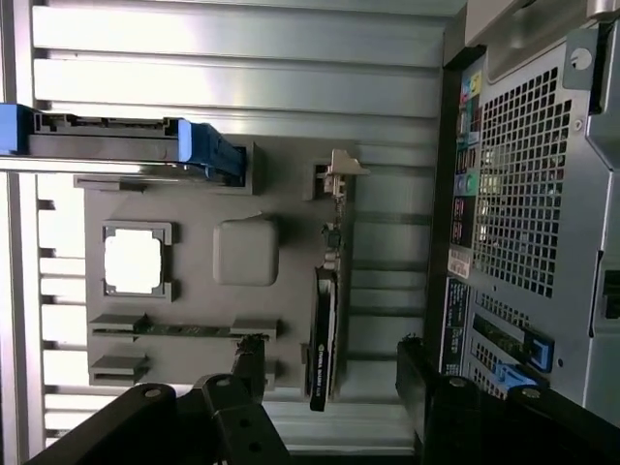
**Need depth of the point at <105, 55> from the camera.
Options: 53 centimetres | 17 centimetres | 30 centimetres | 10 centimetres**
30 centimetres

**Need depth of the point at <161, 330> from the camera.
Options: 30 centimetres | 51 centimetres**
30 centimetres

**Need depth of the point at <44, 163> from the camera.
Options: 10 centimetres | 16 centimetres**
16 centimetres

**Need depth of the point at <433, 157> from the camera.
Options: 57 centimetres | 31 centimetres**
31 centimetres

**Need depth of the point at <175, 237> from the camera.
Options: 13 centimetres | 20 centimetres | 48 centimetres | 31 centimetres**
31 centimetres

**Need depth of the point at <319, 443> from the camera.
Options: 17 centimetres | 34 centimetres**
34 centimetres

**Estimate how far the point at <105, 55> lies from the point at <44, 163> in the physical scene.
Options: 66 centimetres | 36 centimetres | 19 centimetres**
19 centimetres

